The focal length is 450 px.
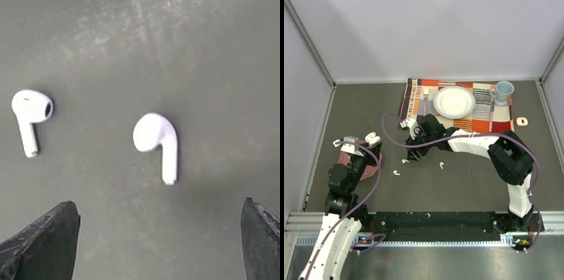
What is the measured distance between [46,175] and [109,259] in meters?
0.05

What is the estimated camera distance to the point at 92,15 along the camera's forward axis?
0.22 meters

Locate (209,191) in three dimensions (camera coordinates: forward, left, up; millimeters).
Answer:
(196, -31, -22)

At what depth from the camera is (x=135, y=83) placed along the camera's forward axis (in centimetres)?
20.9

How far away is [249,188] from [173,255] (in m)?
0.05

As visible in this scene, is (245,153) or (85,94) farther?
(85,94)

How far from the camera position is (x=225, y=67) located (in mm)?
194

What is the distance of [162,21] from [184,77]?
2.8 centimetres

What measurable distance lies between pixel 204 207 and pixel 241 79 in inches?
2.27

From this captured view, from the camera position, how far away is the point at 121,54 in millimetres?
212

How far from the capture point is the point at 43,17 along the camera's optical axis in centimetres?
22.7

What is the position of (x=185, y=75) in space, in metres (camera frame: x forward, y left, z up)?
(0.201, -0.020, 0.029)

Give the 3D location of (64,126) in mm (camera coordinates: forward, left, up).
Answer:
(222, 36, 6)

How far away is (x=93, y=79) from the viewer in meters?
0.22

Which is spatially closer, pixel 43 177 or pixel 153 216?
pixel 153 216

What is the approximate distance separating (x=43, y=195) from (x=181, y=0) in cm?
11.4

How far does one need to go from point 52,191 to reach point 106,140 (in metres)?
0.04

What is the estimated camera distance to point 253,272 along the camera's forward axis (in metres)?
0.13

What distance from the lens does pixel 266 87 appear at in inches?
7.40

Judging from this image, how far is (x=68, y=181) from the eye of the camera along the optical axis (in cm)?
22.1

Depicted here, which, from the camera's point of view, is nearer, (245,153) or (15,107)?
(245,153)
